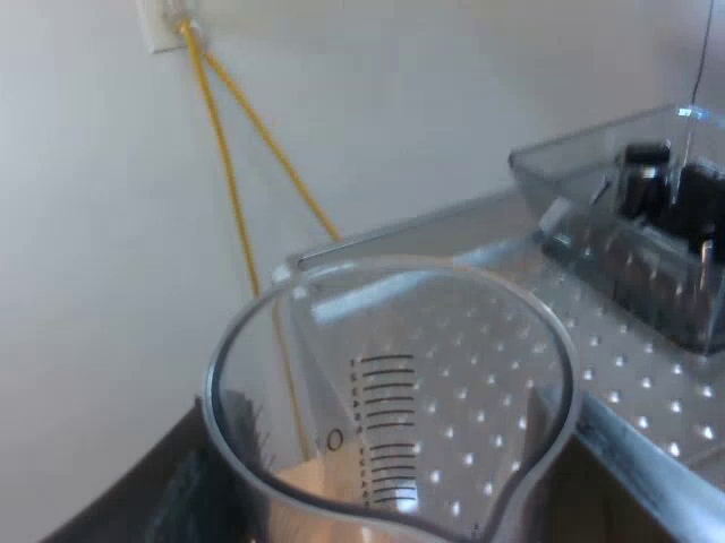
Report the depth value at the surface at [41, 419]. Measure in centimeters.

about 102.9 cm

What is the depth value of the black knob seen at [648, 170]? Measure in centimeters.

about 38.7 cm

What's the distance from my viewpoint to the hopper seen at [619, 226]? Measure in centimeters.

about 35.6 cm

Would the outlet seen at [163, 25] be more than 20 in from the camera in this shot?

yep

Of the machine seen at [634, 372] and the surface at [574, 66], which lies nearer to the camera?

the machine seen at [634, 372]

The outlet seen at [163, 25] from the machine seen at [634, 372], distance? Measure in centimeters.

about 85.1 cm

